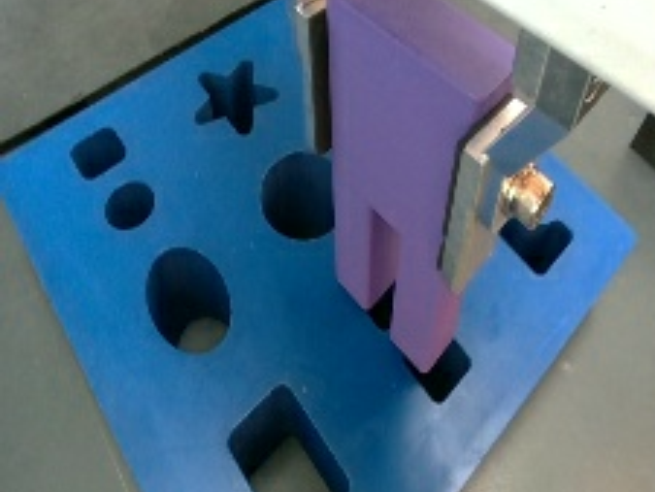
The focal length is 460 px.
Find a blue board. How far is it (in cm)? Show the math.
Location: (112, 208)
Edge pixels: (30, 146), (475, 465)
Size in pixels = √((475 - 30)² + (465 - 146)²) = 548 px
Real size ≈ 23.9 cm
Distance = focal length × real size / size in pixels = 460 × 23.9 / 548 = 20.1 cm
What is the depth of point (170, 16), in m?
0.324
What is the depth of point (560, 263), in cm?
21.9
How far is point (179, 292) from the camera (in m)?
0.227
